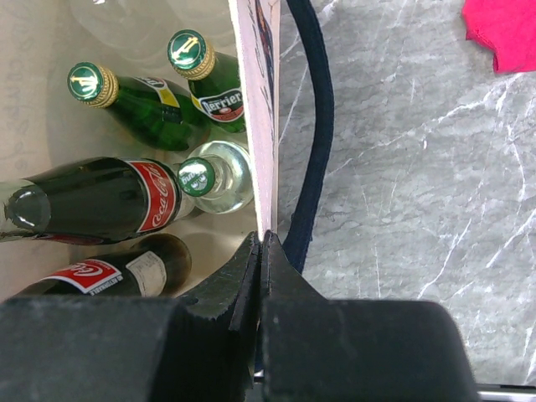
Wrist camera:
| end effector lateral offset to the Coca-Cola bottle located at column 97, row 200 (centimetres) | left 10.2 |
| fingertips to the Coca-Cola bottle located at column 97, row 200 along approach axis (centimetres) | 4.2 |
